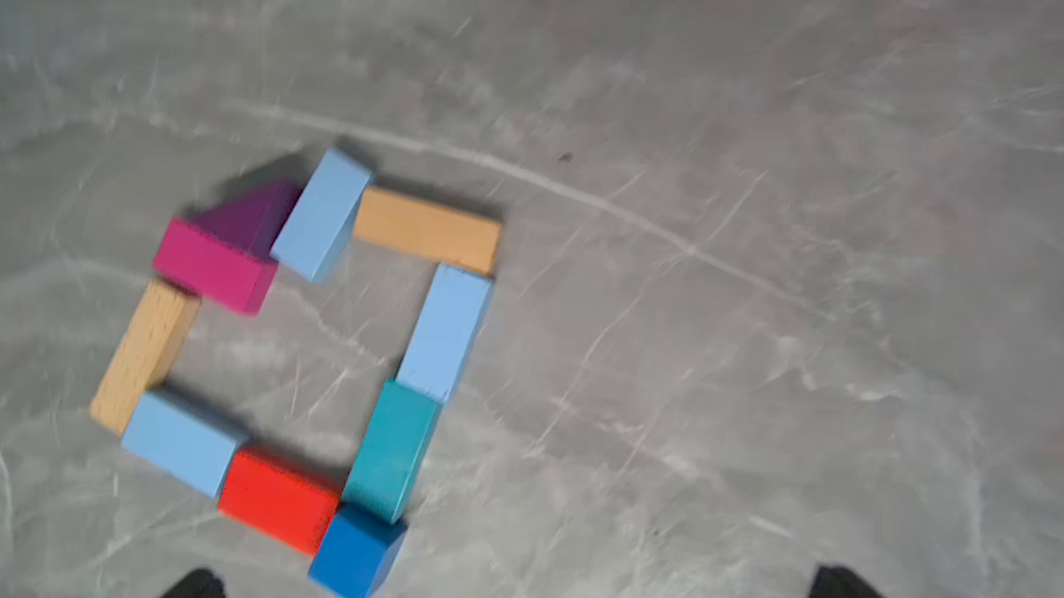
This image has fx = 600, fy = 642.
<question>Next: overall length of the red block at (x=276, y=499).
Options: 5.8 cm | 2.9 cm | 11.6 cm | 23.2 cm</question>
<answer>5.8 cm</answer>
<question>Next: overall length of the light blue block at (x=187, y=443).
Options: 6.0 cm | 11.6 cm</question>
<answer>6.0 cm</answer>
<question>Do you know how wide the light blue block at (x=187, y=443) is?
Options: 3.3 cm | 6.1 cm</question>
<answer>3.3 cm</answer>
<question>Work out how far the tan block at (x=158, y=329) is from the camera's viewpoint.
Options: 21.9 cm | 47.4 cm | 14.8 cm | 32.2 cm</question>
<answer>32.2 cm</answer>
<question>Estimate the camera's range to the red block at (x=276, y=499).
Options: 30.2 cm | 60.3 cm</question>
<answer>30.2 cm</answer>
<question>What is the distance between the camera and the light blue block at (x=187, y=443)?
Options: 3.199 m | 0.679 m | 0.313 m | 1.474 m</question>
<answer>0.313 m</answer>
